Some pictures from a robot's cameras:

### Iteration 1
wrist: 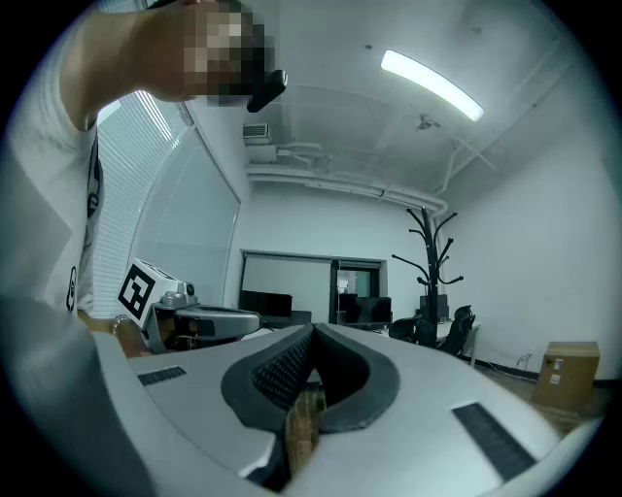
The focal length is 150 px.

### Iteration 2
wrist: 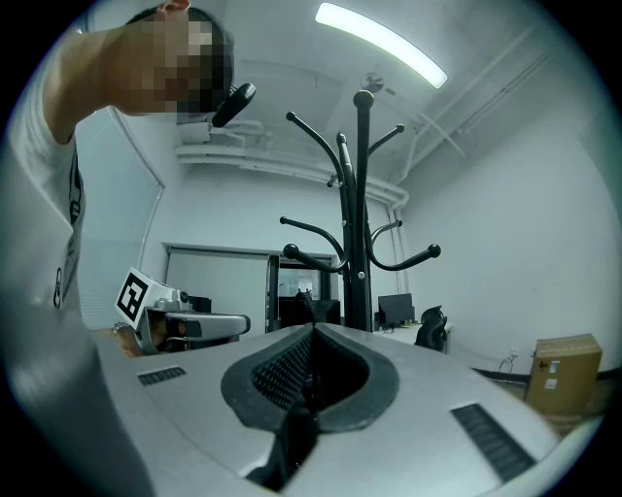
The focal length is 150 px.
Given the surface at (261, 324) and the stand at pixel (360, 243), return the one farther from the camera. surface at (261, 324)
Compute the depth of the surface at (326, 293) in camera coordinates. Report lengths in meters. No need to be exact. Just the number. 2.1
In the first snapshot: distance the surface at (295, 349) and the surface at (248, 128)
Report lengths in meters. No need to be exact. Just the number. 2.3
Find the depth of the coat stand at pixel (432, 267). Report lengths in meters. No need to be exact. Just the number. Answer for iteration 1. 0.6
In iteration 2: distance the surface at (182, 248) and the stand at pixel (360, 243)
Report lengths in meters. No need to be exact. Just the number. 2.1
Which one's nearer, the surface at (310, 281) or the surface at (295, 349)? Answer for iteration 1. surface at (295, 349)
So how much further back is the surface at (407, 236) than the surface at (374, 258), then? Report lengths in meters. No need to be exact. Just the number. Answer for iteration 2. 2.1
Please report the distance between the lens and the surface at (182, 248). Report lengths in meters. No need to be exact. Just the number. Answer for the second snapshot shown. 1.5
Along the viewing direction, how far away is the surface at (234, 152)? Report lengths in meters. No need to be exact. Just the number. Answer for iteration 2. 1.5
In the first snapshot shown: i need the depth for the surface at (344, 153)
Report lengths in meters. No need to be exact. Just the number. 2.3
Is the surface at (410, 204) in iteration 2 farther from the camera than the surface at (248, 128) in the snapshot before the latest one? yes
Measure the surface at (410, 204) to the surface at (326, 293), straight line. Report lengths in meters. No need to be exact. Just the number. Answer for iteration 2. 2.2
